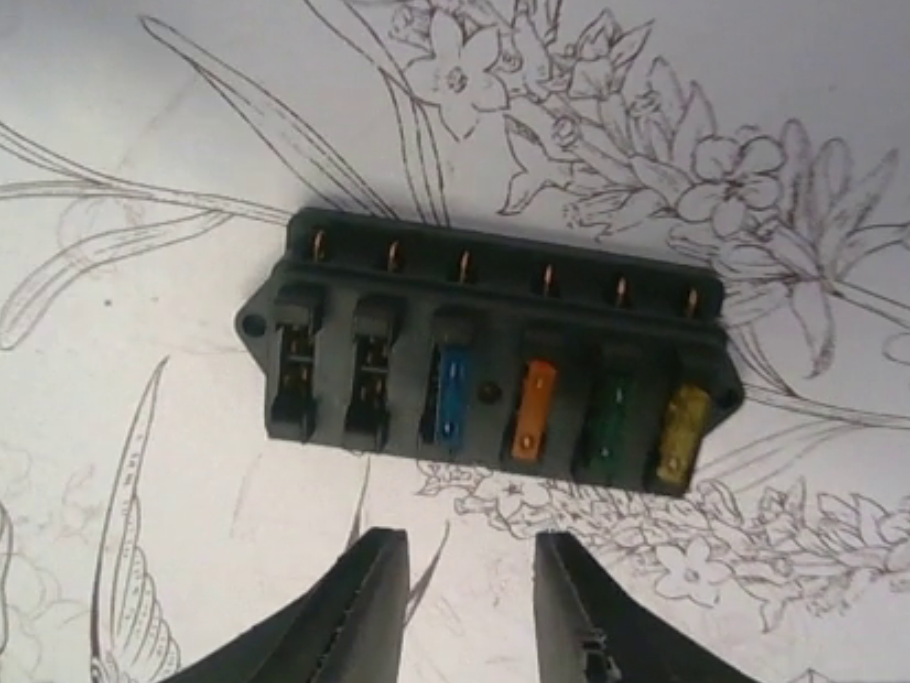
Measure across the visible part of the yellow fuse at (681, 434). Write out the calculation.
Actual size ≈ 2.0 cm
Opposite edges: (665, 484), (697, 388)
Size in the image = √((697 − 665)² + (484 − 388)²) = 101 px
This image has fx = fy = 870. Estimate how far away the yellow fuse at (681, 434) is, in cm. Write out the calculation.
Distance = focal length × actual size / size in the image = 870 × 2.0 / 101 = 17.2 cm
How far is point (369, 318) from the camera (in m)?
0.17
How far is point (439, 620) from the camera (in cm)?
23.2
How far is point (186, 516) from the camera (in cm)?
22.2
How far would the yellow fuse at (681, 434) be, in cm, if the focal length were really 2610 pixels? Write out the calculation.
Distance = focal length × actual size / size in the image = 2610 × 2.0 / 101 = 51.7 cm
